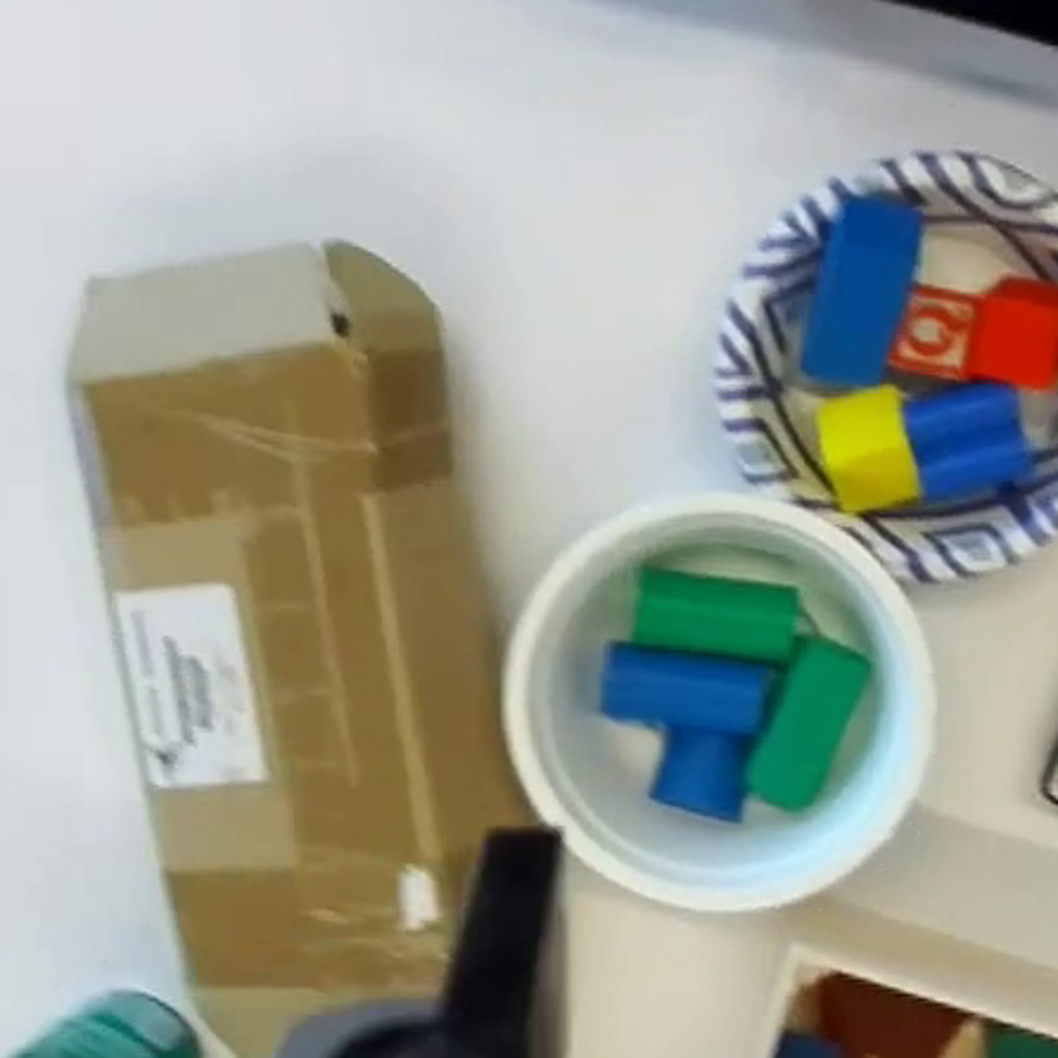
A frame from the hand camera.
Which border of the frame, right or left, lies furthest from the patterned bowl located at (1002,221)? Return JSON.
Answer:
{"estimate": "left"}
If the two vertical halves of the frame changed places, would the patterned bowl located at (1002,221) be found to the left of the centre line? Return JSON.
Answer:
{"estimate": "yes"}
